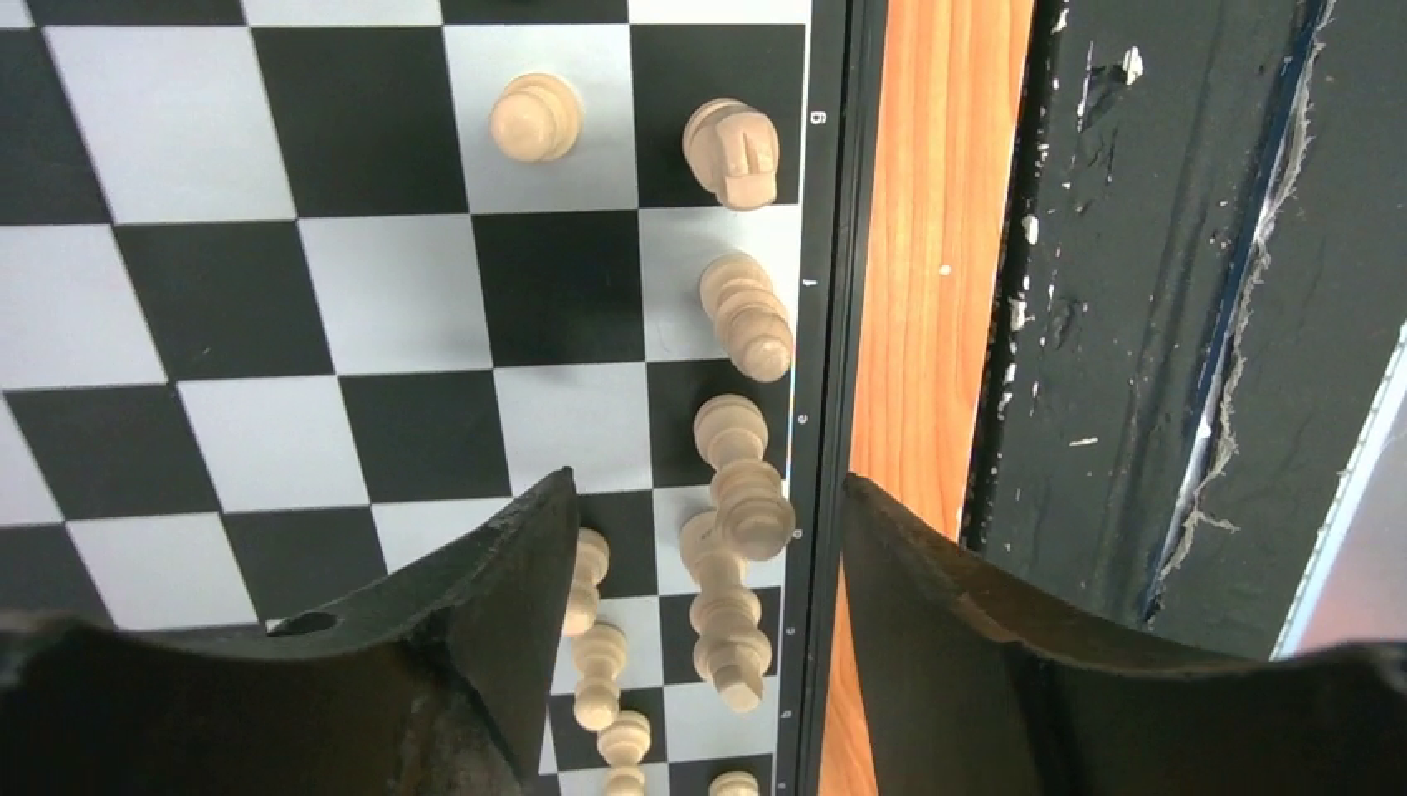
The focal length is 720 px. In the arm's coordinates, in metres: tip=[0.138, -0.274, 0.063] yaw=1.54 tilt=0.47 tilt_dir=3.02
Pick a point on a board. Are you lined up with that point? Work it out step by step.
Board: at (249, 266)
Spot straight below the gripper: (709, 488)
Error right in the image ≈ -0.097 m
Error up in the image ≈ 0.040 m
Image right, in the arm's axes = (cos(yaw), sin(yaw)) = (cos(1.54), sin(1.54)) = (0.031, 1.000)
Image up, in the arm's axes = (-sin(yaw), cos(yaw)) = (-1.000, 0.031)
Move = error right × image right + error up × image up = -0.097 × (0.031, 1.000) + 0.040 × (-1.000, 0.031) = (-0.043, -0.096) m
Target = tip + move = (0.138, -0.274) + (-0.043, -0.096) = (0.095, -0.370) m
Distance to move = √((-0.043)² + (-0.096)²) = 0.105 m
Lined up (within 0.02 m)? 0.105 ≥ 0.02, so no
